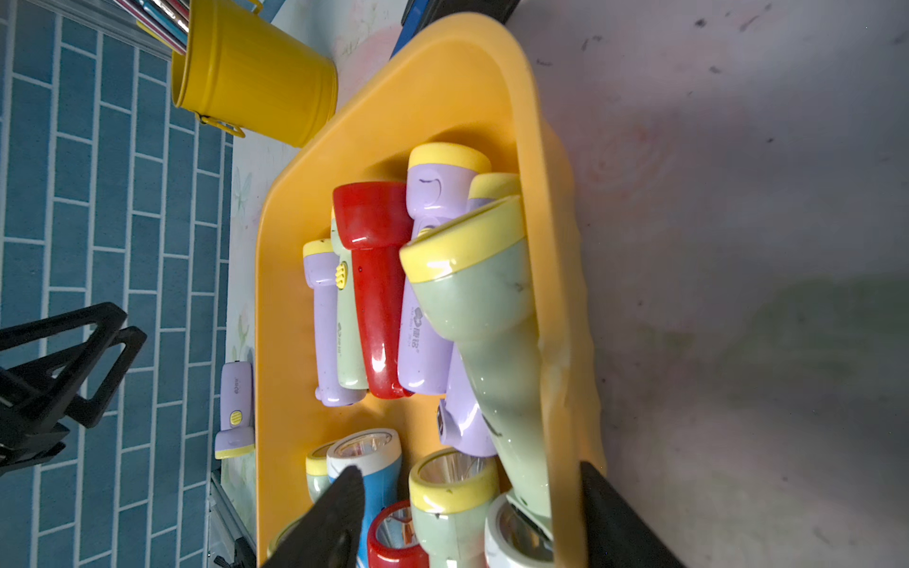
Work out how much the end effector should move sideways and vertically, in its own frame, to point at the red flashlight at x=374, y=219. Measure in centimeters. 4.7cm to the left, then 4.4cm up.
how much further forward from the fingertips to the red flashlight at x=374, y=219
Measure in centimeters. About 10.9cm.
